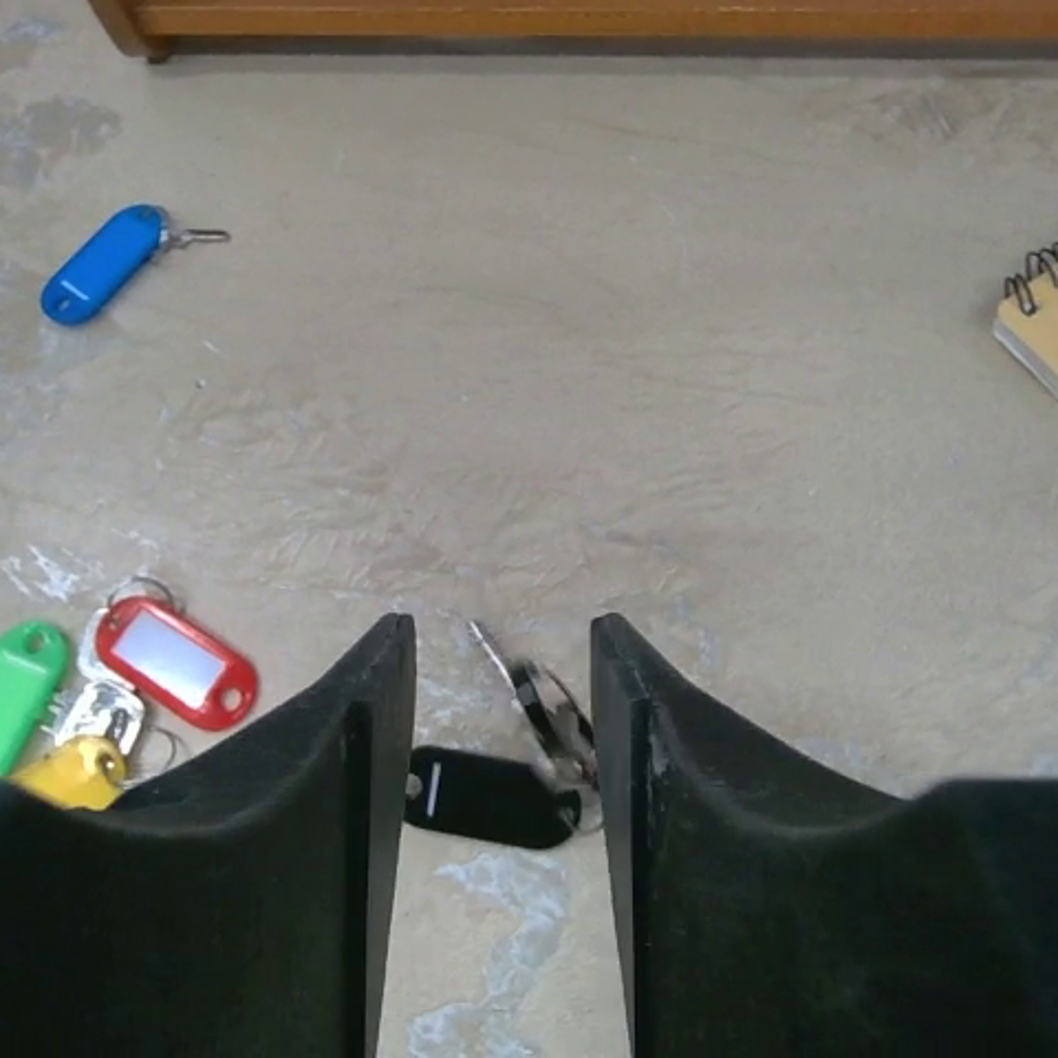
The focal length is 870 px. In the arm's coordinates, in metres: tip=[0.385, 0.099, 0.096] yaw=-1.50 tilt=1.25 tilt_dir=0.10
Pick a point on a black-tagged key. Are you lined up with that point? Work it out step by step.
Black-tagged key: pixel (472, 794)
Spot straight below the gripper: (534, 709)
Error right in the picture ≈ -0.017 m
Error up in the picture ≈ -0.022 m
Picture right, in the arm's axes = (cos(yaw), sin(yaw)) = (cos(-1.50), sin(-1.50)) = (0.071, -0.997)
Picture up, in the arm's axes = (-sin(yaw), cos(yaw)) = (0.997, 0.071)
Move = error right × picture right + error up × picture up = -0.017 × (0.071, -0.997) + (-0.022) × (0.997, 0.071) = (-0.023, 0.015) m
New position = tip + move = (0.385, 0.099) + (-0.023, 0.015) = (0.362, 0.114) m
Length of the move = √((-0.023)² + 0.015²) = 0.027 m
Lined up (within 0.02 m)? 0.027 ≥ 0.02, so no
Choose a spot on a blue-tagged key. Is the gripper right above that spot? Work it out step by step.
Blue-tagged key: pixel (137, 232)
Spot straight below the gripper: (534, 709)
Error right in the picture ≈ -0.125 m
Error up in the picture ≈ 0.151 m
Picture right, in the arm's axes = (cos(yaw), sin(yaw)) = (cos(-1.50), sin(-1.50)) = (0.071, -0.997)
Picture up, in the arm's axes = (-sin(yaw), cos(yaw)) = (0.997, 0.071)
Move = error right × picture right + error up × picture up = -0.125 × (0.071, -0.997) + 0.151 × (0.997, 0.071) = (0.142, 0.135) m
New position = tip + move = (0.385, 0.099) + (0.142, 0.135) = (0.527, 0.234) m
Length of the move = √(0.142² + 0.135²) = 0.196 m
Lined up (within 0.02 m)? 0.196 ≥ 0.02, so no
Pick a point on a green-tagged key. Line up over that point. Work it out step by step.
Green-tagged key: pixel (25, 666)
Spot straight below the gripper: (534, 709)
Error right in the picture ≈ -0.140 m
Error up in the picture ≈ 0.012 m
Picture right, in the arm's axes = (cos(yaw), sin(yaw)) = (cos(-1.50), sin(-1.50)) = (0.071, -0.997)
Picture up, in the arm's axes = (-sin(yaw), cos(yaw)) = (0.997, 0.071)
Move = error right × picture right + error up × picture up = -0.140 × (0.071, -0.997) + 0.012 × (0.997, 0.071) = (0.002, 0.140) m
New position = tip + move = (0.385, 0.099) + (0.002, 0.140) = (0.387, 0.239) m
Length of the move = √(0.002² + 0.140²) = 0.140 m
Lined up before the move (within 0.02 m)? 0.140 ≥ 0.02, so no
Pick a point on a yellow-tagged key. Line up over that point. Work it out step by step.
Yellow-tagged key: pixel (80, 776)
Spot straight below the gripper: (534, 709)
Error right in the picture ≈ -0.119 m
Error up in the picture ≈ -0.018 m
Picture right, in the arm's axes = (cos(yaw), sin(yaw)) = (cos(-1.50), sin(-1.50)) = (0.071, -0.997)
Picture up, in the arm's axes = (-sin(yaw), cos(yaw)) = (0.997, 0.071)
Move = error right × picture right + error up × picture up = -0.119 × (0.071, -0.997) + (-0.018) × (0.997, 0.071) = (-0.026, 0.117) m
New position = tip + move = (0.385, 0.099) + (-0.026, 0.117) = (0.359, 0.216) m
Length of the move = √((-0.026)² + 0.117²) = 0.120 m
Lined up before the move (within 0.02 m)? 0.120 ≥ 0.02, so no
